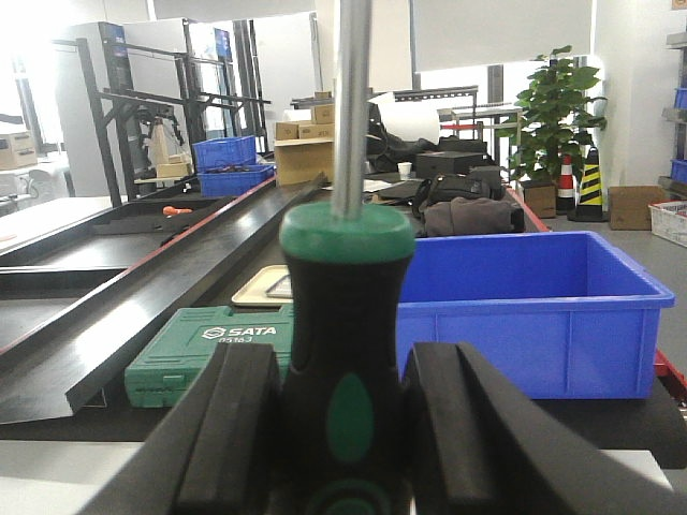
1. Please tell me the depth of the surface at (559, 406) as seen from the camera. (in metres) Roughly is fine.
0.81
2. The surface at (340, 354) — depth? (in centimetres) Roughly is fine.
10
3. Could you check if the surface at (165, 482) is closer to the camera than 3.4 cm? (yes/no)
No
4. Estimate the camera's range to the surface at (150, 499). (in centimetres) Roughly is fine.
7
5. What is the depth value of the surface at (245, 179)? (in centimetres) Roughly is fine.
314
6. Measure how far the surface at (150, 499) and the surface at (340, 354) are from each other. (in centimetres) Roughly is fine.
4
